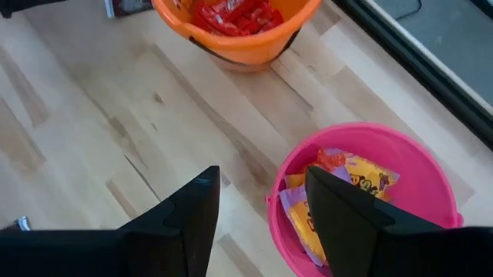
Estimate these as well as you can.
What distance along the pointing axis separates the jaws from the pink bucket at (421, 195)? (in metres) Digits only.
0.095
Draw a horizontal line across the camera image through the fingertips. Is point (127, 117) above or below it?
Above.
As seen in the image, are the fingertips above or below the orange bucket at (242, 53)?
Below.
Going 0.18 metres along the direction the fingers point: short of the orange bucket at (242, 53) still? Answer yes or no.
No.
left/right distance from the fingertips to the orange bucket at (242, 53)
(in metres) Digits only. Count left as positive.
+0.014
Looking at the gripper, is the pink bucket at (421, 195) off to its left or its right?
right
